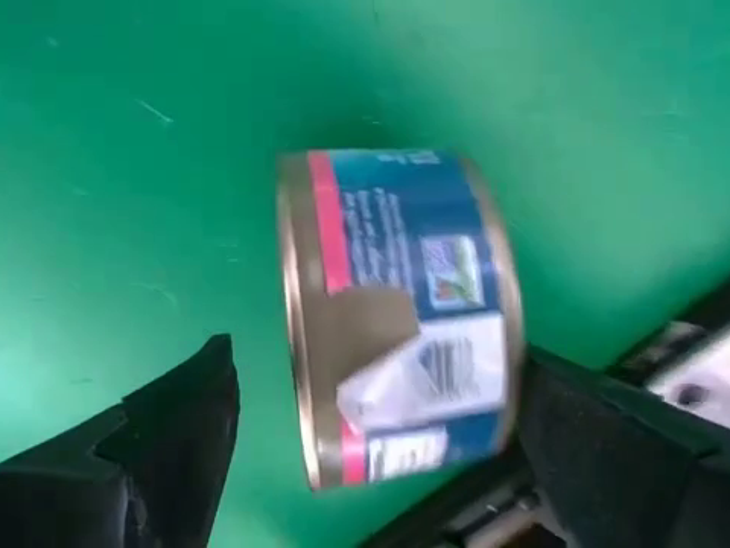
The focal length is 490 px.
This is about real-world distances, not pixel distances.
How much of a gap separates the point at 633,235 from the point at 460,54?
8.5 cm

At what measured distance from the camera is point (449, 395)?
9.2cm

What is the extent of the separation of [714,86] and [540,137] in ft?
0.174

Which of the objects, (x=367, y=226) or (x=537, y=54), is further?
(x=537, y=54)

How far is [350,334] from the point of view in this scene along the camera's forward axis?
0.087m

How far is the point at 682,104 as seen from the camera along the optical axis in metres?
0.157

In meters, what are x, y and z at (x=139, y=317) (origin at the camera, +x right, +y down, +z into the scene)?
(-0.083, 0.016, 0.175)

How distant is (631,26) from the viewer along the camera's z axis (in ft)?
0.483

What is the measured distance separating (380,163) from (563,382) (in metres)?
0.053

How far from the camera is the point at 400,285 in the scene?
89 millimetres

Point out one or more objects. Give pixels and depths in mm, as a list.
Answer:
- blue-labelled tin (400, 312): 88 mm

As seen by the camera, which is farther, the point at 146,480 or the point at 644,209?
the point at 644,209

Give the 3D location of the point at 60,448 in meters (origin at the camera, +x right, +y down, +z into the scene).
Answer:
(-0.038, 0.022, 0.058)

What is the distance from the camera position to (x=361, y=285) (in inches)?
3.45

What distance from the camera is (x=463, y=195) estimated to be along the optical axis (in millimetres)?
98

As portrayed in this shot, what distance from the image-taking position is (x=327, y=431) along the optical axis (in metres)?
0.090

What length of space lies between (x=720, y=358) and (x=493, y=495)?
0.303ft

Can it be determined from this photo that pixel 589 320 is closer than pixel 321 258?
No
